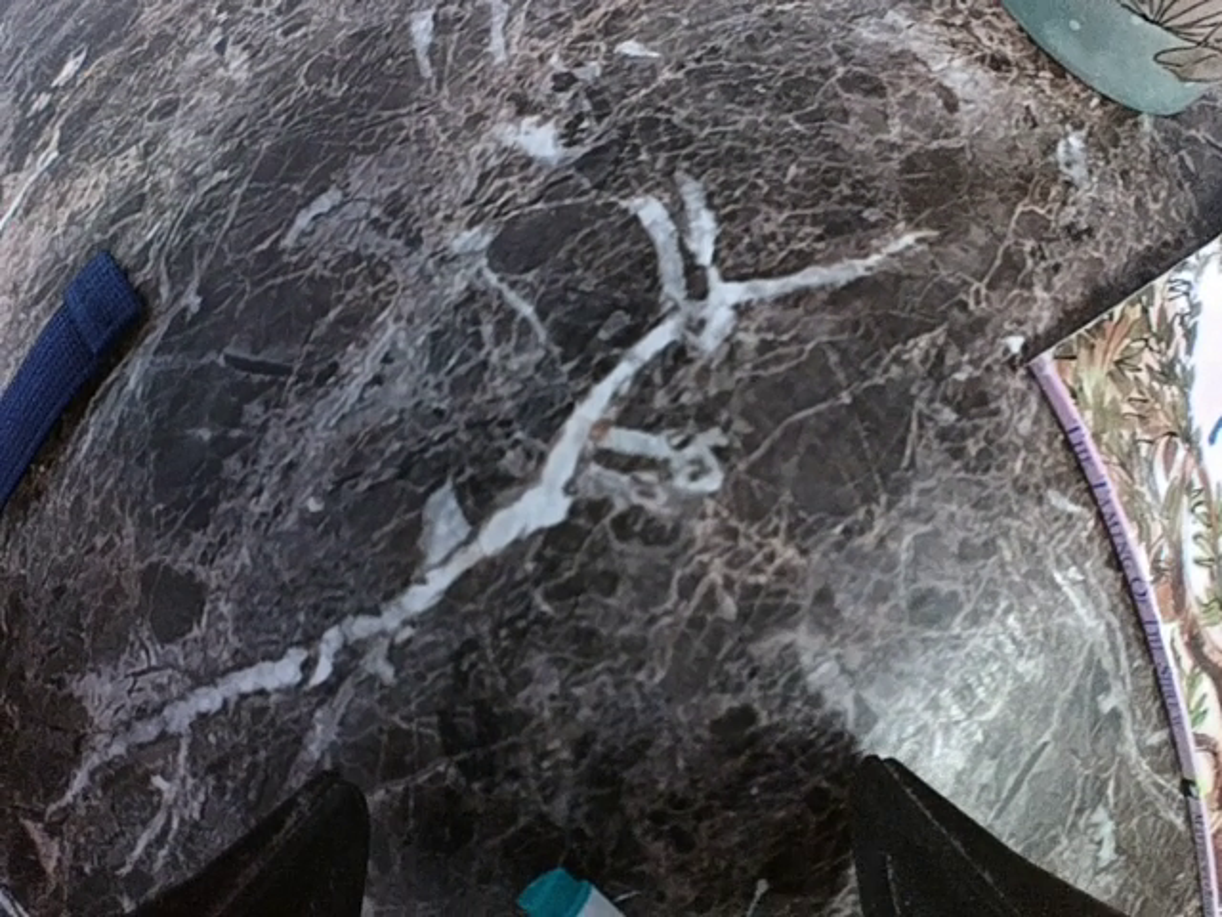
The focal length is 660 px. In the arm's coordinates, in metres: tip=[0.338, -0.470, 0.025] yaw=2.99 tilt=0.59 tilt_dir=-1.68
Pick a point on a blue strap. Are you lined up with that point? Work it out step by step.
Blue strap: at (100, 310)
Going straight down, the gripper lands at: (611, 795)
Gap right in the image ≈ -0.111 m
Gap up in the image ≈ 0.092 m
Image right, in the arm's axes = (cos(yaw), sin(yaw)) = (cos(2.99), sin(2.99)) = (-0.989, 0.151)
Image up, in the arm's axes = (-sin(yaw), cos(yaw)) = (-0.151, -0.989)
Move = gap right · image right + gap up · image up = -0.111 · (-0.989, 0.151) + 0.092 · (-0.151, -0.989) = (0.096, -0.108) m
Goal = tip + move = (0.338, -0.470) + (0.096, -0.108) = (0.434, -0.578) m
Distance to move = √(0.096² + (-0.108)²) = 0.144 m
Lined up (within 0.02 m)? 0.144 ≥ 0.02, so no
